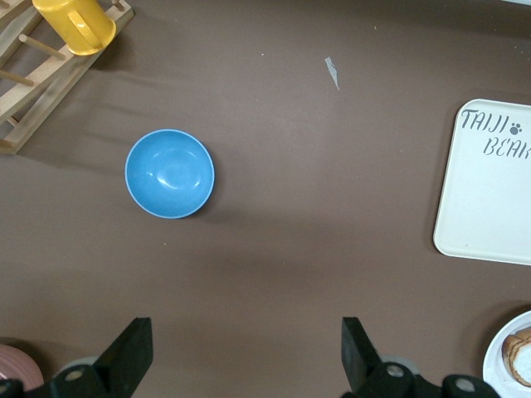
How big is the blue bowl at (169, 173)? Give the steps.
Physical span ~ 13.6 cm
Edges: (124, 174), (214, 174)
Span in the image = 214 - 124 = 90 px
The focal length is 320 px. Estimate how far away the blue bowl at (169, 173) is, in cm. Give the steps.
Distance = focal length * physical span / span in the image = 320 * 13.6 / 90 = 48.4 cm
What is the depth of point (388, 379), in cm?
9.9
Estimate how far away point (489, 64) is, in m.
0.52
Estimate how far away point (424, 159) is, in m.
0.54
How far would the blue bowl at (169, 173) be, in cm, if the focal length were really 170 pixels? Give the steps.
Distance = focal length * physical span / span in the image = 170 * 13.6 / 90 = 25.7 cm
